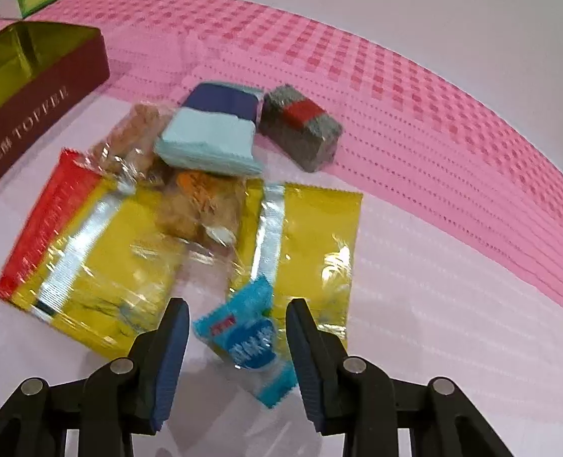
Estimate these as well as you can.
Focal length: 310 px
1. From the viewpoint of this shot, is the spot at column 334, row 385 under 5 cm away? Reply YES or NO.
NO.
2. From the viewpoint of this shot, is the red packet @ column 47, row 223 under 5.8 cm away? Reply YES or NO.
NO.
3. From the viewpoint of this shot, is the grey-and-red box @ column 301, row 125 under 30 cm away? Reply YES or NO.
YES.
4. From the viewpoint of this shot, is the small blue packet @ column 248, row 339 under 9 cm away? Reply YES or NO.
NO.
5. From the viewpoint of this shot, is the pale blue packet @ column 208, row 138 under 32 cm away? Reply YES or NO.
YES.
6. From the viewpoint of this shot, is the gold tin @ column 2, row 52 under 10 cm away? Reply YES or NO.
NO.
